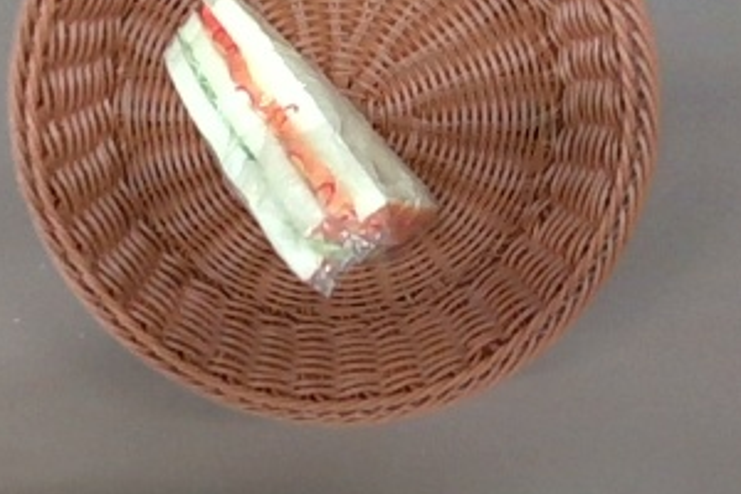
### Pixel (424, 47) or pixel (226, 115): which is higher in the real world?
Pixel (226, 115).

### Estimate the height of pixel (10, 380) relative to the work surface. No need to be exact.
0 cm.

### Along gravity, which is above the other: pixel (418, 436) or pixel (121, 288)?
Pixel (121, 288).

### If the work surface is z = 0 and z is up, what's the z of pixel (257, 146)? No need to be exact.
9 cm.

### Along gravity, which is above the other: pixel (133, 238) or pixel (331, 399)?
Pixel (331, 399).

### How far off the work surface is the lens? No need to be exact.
49 cm.

